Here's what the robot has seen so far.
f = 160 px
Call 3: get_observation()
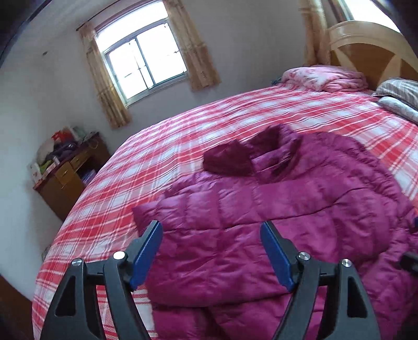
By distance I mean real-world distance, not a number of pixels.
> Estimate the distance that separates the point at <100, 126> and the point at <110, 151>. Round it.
approx 43 cm
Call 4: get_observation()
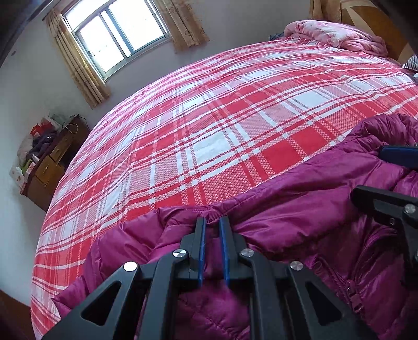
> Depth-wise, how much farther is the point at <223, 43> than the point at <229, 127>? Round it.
Estimated 108 cm.
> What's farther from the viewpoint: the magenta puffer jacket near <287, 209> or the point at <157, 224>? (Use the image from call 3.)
The magenta puffer jacket near <287, 209>, I'd say.
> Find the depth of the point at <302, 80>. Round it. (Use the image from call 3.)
I'd estimate 77 cm.
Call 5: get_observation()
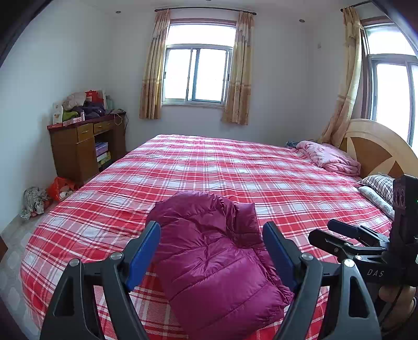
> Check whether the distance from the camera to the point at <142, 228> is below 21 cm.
no
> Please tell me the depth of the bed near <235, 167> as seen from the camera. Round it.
Maybe 86 cm.
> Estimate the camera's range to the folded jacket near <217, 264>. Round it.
Roughly 23 cm from the viewpoint.
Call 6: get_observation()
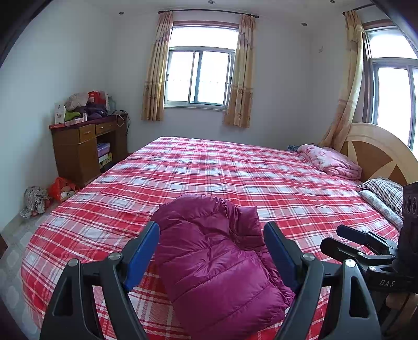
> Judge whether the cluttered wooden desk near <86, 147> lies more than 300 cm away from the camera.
no
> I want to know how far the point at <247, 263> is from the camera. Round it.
That's 25 cm.
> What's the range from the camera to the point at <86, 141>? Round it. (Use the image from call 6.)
133 cm or so.
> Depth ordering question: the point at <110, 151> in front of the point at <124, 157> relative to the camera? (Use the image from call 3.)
no
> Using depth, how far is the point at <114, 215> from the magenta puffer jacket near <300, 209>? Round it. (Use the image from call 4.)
Just about 20 cm.
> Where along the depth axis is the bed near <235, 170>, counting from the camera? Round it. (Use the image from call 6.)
87 cm, roughly.
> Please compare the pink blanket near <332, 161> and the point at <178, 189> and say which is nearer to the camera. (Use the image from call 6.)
Looks like the point at <178, 189>.
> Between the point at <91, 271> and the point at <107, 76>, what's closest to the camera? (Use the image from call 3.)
Closer: the point at <91, 271>
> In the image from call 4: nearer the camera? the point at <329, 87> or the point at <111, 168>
The point at <329, 87> sits closer.
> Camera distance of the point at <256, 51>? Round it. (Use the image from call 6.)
Maybe 173 cm.
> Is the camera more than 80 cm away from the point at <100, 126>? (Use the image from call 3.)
yes
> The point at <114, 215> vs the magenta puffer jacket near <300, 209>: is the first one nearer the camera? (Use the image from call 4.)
no
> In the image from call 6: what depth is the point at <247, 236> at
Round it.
33 cm.
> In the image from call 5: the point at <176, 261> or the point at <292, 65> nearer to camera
The point at <176, 261>, it seems.
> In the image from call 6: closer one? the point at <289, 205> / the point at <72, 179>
That would be the point at <289, 205>.
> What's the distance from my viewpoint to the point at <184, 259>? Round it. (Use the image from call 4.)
About 7 cm.
